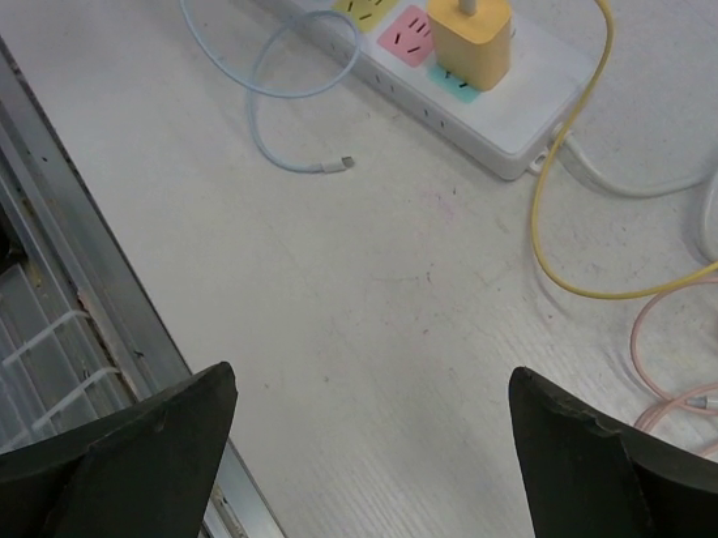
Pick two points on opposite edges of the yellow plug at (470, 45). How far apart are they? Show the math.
Physical size ≈ 4.2 cm
Endpoints: (434, 45), (509, 45)
Size in pixels = 509 − 434 = 75 px
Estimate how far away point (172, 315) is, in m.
0.334
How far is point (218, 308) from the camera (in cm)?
33.0
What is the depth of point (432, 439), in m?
0.290
